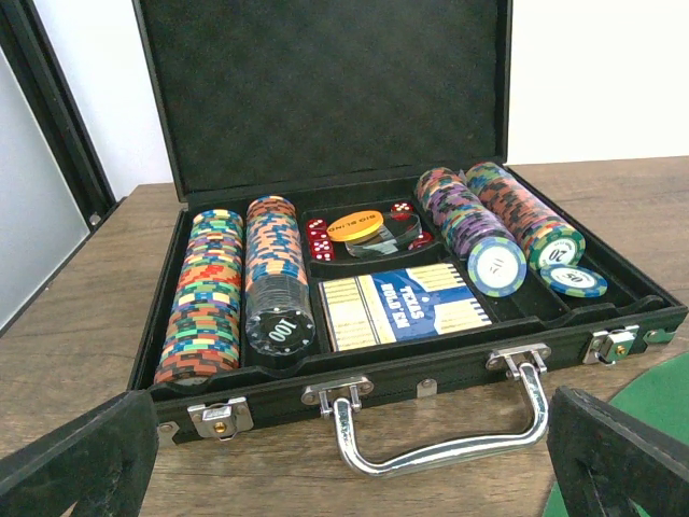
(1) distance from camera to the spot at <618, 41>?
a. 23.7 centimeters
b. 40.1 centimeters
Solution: b.
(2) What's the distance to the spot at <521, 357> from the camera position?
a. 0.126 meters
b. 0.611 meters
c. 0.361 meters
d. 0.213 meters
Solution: d.
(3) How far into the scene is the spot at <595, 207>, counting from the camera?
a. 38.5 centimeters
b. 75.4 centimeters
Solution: a.
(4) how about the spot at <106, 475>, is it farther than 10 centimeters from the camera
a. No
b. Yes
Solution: a.
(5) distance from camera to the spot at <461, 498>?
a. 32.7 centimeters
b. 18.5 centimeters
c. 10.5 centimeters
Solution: b.
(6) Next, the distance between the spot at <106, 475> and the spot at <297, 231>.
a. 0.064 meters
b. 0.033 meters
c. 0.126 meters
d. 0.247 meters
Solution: d.
